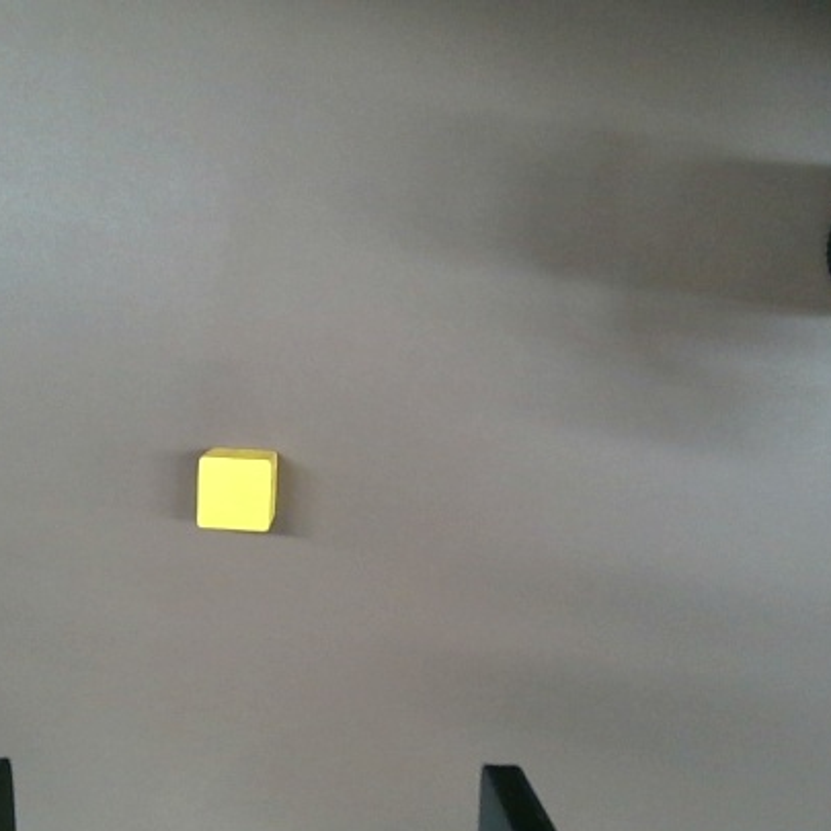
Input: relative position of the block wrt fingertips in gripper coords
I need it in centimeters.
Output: left 3.3 cm, up 1.9 cm, forward 37.9 cm
